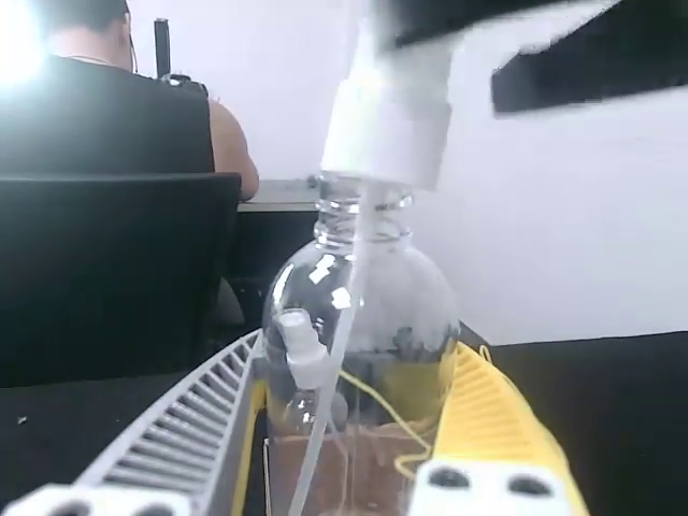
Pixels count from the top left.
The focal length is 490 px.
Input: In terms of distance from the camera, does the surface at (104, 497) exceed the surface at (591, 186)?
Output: No.
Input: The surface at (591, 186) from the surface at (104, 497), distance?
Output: 103.0 cm.
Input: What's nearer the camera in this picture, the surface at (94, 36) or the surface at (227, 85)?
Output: The surface at (94, 36).
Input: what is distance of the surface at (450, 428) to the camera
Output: 9.6 cm.
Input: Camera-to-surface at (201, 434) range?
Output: 9.2 cm.
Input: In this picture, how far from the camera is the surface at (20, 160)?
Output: 62.8 cm.
